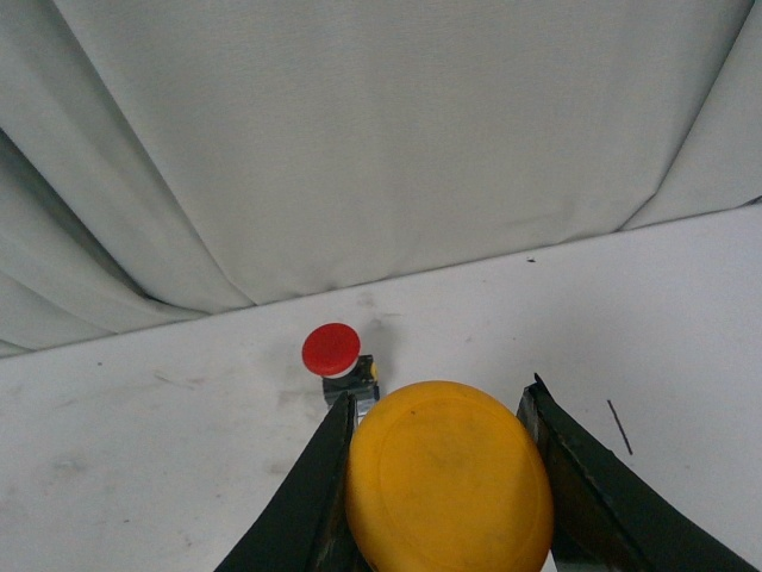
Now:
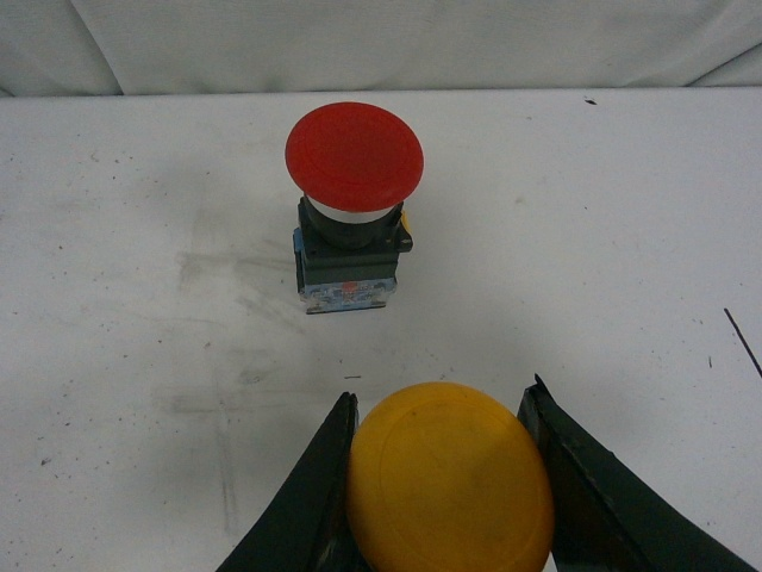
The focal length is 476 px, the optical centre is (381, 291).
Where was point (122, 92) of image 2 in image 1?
[255, 304]
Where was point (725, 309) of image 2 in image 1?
[608, 400]
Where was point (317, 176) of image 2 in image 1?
[312, 362]
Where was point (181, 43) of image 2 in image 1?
[277, 283]
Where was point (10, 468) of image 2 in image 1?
[205, 499]
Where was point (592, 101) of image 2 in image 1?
[532, 260]
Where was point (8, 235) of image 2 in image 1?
[205, 388]
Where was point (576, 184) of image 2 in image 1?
[511, 322]
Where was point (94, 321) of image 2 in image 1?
[239, 428]
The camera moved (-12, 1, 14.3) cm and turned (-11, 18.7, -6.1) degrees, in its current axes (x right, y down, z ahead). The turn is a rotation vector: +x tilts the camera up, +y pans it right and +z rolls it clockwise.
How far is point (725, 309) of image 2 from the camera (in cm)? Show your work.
In image 1: (608, 400)
Lens distortion: small
With the camera's turn undone = (608, 400) rotated by (11, -18.7, 6.1) degrees = (428, 314)
Disparity in x = 428 - 725 = -297 px
Pixels from centre = 428 - 381 = 47 px
Depth = (focal length * move right - pixels from centre * move ahead) / disparity = (476 * (-12) - 47 * 14.3) / (-297) = (-5712 - 672.1) / (-297) = -6384.1 / (-297) = 21.5 cm
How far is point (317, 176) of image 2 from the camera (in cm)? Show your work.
In image 1: (312, 362)
Lens distortion: small
With the camera's turn undone = (312, 362) rotated by (11, -18.7, 6.1) degrees = (137, 255)
Disparity in x = 137 - 317 = -180 px
Pixels from centre = 137 - 381 = -244 px
Depth = (focal length * move right - pixels from centre * move ahead) / disparity = (476 * (-12) - (-244) * 14.3) / (-180) = (-5712 - (-3489.2)) / (-180) = -2222.8 / (-180) = 12.3 cm
